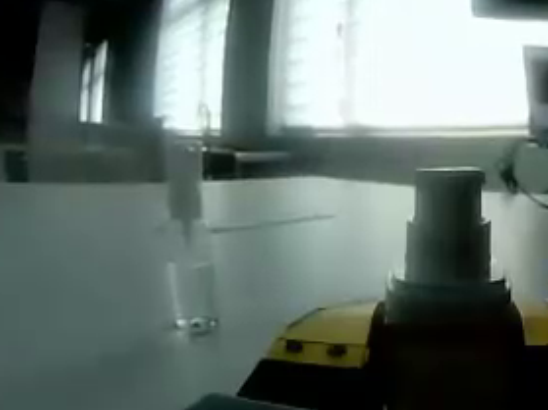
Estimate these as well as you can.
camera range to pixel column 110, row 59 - 508 centimetres
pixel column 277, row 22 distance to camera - 236 centimetres
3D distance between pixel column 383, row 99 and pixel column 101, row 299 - 166 centimetres
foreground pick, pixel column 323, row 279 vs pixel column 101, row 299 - pixel column 101, row 299
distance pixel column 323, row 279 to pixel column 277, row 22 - 229 centimetres
